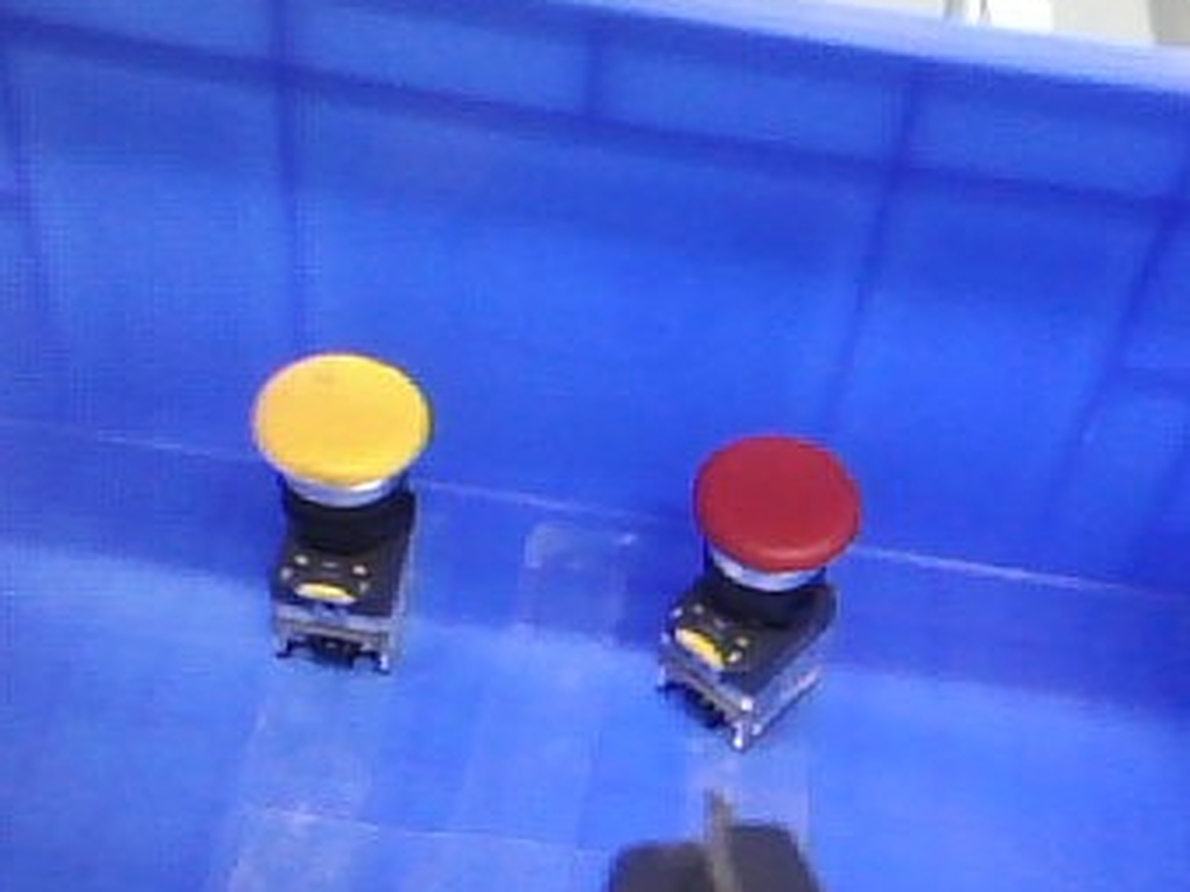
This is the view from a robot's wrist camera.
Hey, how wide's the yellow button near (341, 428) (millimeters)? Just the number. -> 39
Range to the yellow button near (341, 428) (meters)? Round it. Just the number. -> 0.38
